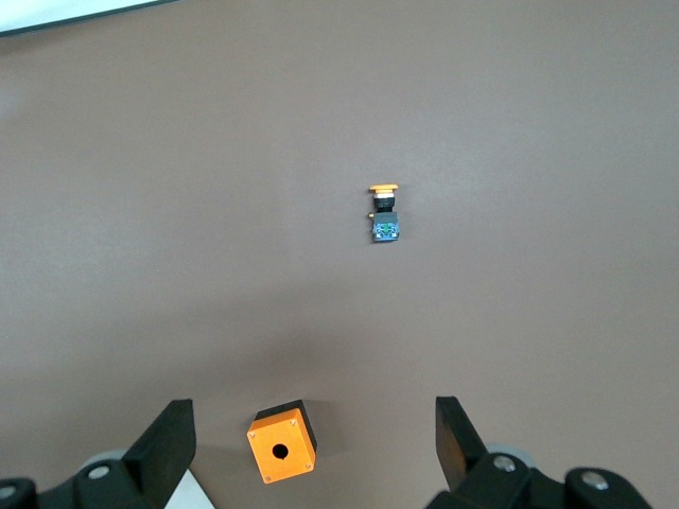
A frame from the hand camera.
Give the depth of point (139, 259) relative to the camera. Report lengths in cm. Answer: 60.2 cm
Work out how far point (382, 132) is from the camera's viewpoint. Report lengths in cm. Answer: 57.6 cm
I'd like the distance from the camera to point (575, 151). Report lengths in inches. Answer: 22.4 in
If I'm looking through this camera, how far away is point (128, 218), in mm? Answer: 597 mm
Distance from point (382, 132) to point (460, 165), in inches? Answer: 4.7 in
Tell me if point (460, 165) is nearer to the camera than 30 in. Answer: yes
